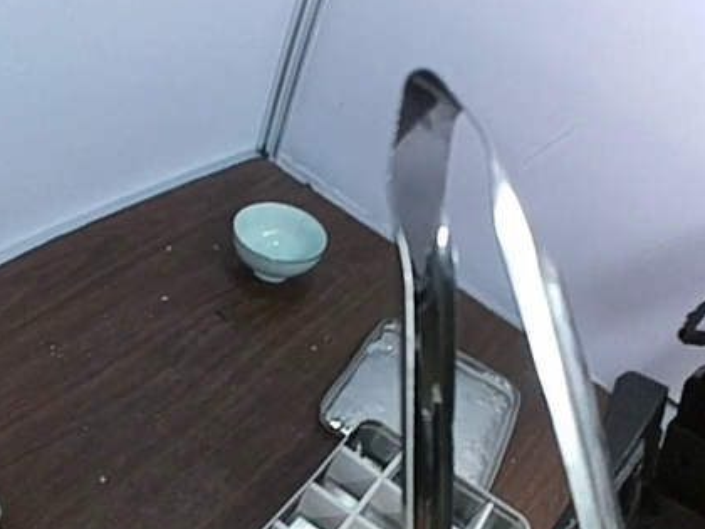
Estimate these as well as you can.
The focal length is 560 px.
> the depth at pixel (576, 298)?
A: 58.6 in
B: 29.2 in
B: 29.2 in
> distance from camera to pixel (631, 0)?
A: 39.9 in
B: 22.2 in
C: 71.7 in
D: 128.9 in
B: 22.2 in
> Depth estimate for pixel (472, 29), please.
A: 27.3 in
B: 47.3 in
A: 27.3 in
> Checking: how far is pixel (640, 74) from pixel (576, 298)?
A: 12.5 in
B: 24.7 in
A: 12.5 in
> What's the range from the camera to pixel (145, 284)?
A: 50.1 in
B: 23.7 in
B: 23.7 in
